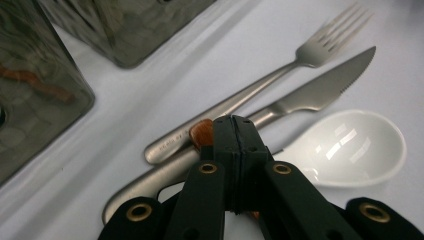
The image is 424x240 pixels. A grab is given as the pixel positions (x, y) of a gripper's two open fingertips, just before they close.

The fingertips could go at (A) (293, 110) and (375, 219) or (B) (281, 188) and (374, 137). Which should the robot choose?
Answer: A

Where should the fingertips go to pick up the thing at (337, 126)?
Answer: [[303, 110], [391, 204]]

